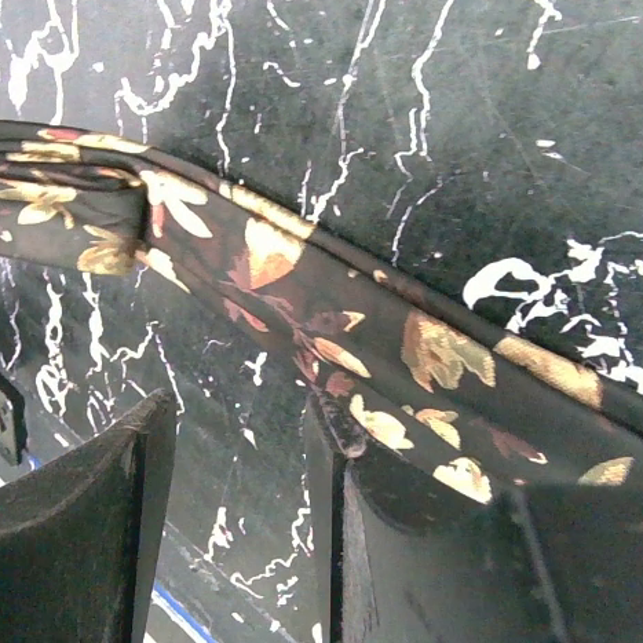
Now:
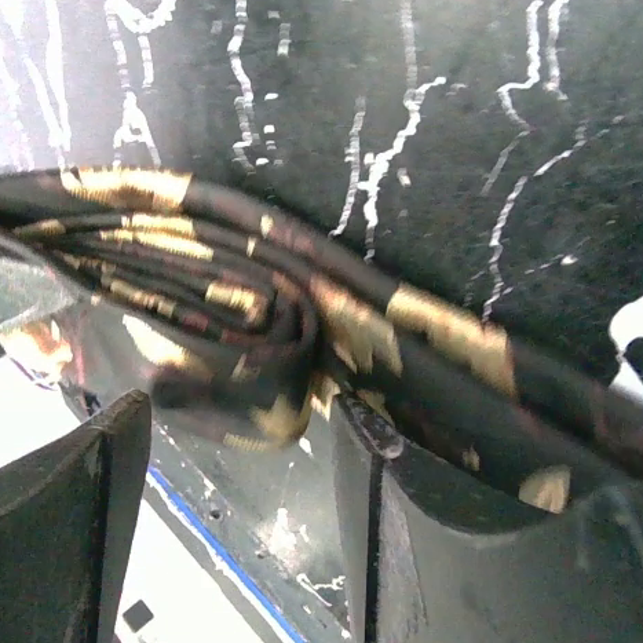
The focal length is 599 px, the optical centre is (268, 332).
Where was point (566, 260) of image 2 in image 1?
[436, 255]
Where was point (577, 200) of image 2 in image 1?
[440, 218]
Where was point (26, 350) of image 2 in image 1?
moved
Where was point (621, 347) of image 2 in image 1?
[470, 306]
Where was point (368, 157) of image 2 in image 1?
[313, 199]
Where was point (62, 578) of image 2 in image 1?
on the gripper
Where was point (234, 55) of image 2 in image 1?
[220, 133]
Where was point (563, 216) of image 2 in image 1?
[433, 228]
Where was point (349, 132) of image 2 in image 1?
[301, 183]
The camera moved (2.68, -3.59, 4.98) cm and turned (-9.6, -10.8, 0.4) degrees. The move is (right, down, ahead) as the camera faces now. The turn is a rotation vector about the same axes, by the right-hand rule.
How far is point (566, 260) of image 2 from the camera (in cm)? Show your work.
Same point in image 1: (436, 255)
Lens distortion: small
With the camera's turn undone = (436, 255) rotated by (9.6, 10.8, -0.4) degrees = (575, 137)
Disparity in y = 137 - 260 = -123 px
Pixels from centre = 137 - 332 = -195 px
Depth = (focal length * move down - pixels from centre * move ahead) / disparity = (599 * (-3.59) - (-195) * 4.98) / (-123) = (-2150.41 - (-971.1)) / (-123) = -1179.31 / (-123) = 9.6 cm
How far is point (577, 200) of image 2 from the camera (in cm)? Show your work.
Same point in image 1: (440, 218)
Lens distortion: small
With the camera's turn undone = (440, 218) rotated by (9.6, 10.8, -0.4) degrees = (582, 94)
Disparity in y = 94 - 200 = -106 px
Pixels from centre = 94 - 332 = -238 px
Depth = (focal length * move down - pixels from centre * move ahead) / disparity = (599 * (-3.59) - (-238) * 4.98) / (-106) = (-2150.41 - (-1185.24)) / (-106) = -965.17 / (-106) = 9.1 cm
